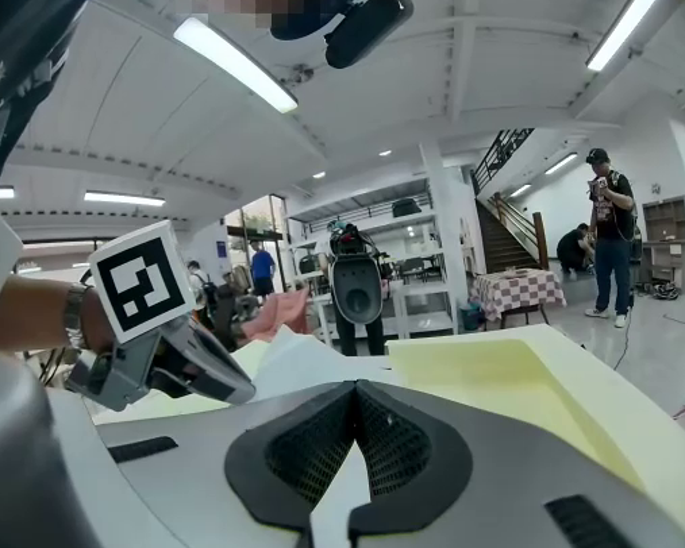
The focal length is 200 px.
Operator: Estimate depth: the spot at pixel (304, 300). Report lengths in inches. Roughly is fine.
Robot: 92 in.
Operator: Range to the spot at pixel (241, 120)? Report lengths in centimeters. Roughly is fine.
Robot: 193 cm.
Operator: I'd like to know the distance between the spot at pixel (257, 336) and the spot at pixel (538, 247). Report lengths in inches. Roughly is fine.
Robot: 211 in.
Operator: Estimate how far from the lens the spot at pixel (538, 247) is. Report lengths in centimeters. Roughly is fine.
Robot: 325 cm.
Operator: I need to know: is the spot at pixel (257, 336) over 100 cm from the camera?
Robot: Yes.
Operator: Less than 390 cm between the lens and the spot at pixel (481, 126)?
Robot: Yes.
